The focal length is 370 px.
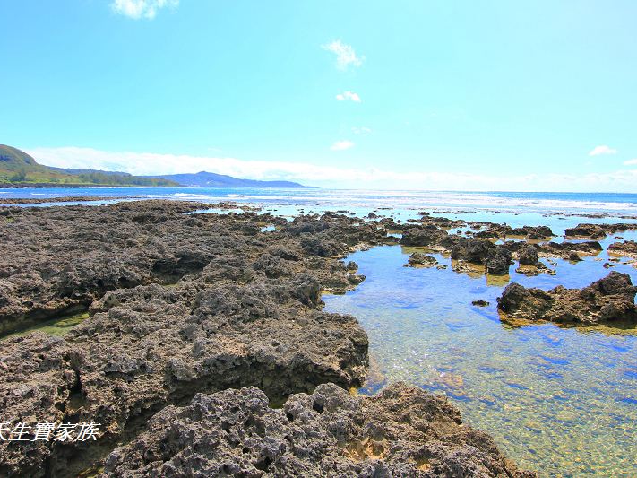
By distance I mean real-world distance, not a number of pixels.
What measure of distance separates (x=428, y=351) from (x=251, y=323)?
491 cm

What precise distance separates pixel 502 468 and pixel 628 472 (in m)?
2.88

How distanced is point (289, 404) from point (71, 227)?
23076 mm

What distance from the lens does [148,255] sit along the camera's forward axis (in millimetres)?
15646

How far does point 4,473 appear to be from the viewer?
15.8ft

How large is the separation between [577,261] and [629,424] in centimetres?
1919

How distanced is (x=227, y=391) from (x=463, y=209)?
72.0 metres

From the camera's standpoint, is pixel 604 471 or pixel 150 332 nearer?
pixel 604 471

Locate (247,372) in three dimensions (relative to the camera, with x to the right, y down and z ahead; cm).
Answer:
(-147, 277, 760)

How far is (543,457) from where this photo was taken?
6.43 meters

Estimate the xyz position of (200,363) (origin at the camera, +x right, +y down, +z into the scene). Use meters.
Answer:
(-2.34, 2.47, 7.22)

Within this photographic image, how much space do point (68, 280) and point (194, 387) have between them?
767cm

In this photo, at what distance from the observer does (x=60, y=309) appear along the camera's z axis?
1130 cm

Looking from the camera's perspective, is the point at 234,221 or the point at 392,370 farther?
the point at 234,221

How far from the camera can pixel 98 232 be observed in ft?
63.4

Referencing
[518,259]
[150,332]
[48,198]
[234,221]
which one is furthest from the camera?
[48,198]

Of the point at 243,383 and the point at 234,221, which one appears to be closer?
the point at 243,383

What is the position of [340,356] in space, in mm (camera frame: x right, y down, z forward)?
(505, 2688, 8439)

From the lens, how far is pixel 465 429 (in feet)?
19.3

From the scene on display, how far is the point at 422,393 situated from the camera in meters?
6.60

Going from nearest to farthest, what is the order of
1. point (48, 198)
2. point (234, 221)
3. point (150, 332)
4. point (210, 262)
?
point (150, 332) < point (210, 262) < point (234, 221) < point (48, 198)

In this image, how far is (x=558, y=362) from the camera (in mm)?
9832

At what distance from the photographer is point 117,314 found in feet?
29.3
